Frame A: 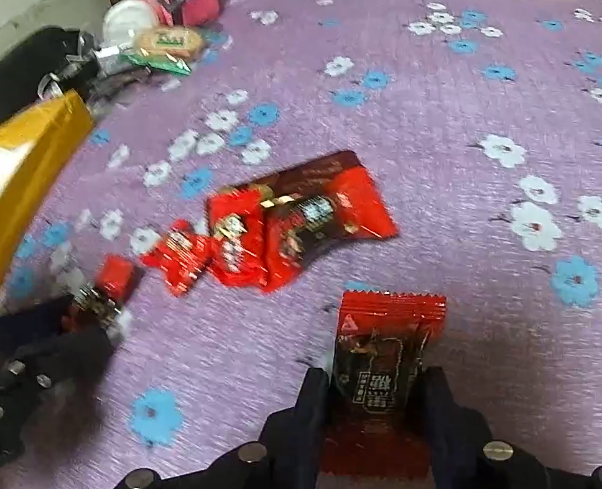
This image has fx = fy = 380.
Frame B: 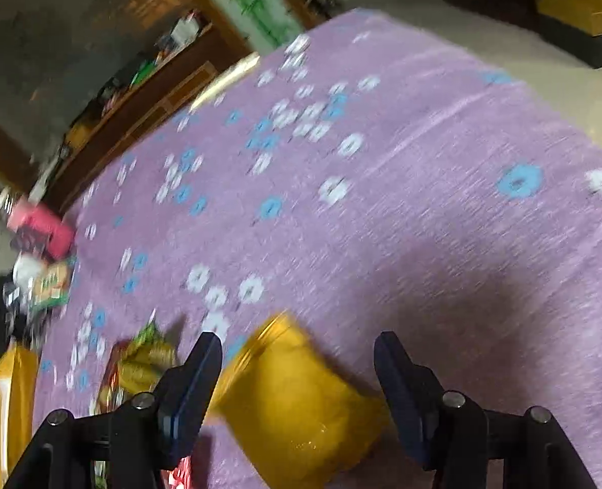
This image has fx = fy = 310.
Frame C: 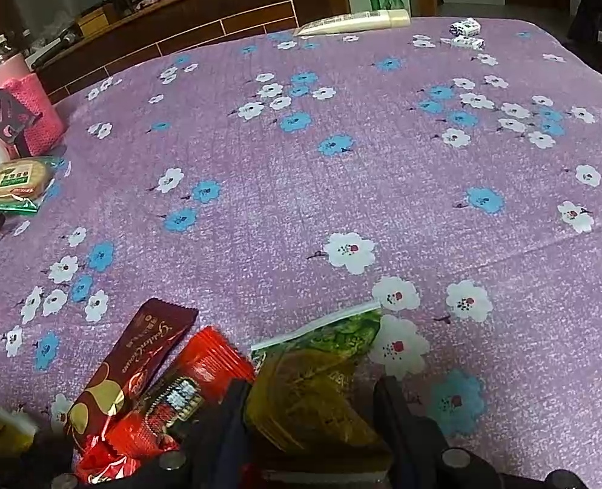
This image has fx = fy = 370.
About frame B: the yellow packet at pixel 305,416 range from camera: 0.11 m
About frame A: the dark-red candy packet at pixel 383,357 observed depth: 0.11 m
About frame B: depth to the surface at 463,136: 0.16 m
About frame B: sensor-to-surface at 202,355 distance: 0.09 m
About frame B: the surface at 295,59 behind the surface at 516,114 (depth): 0.21 m
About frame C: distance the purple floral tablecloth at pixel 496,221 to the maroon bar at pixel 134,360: 0.18 m
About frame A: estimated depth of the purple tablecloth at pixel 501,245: 0.14 m
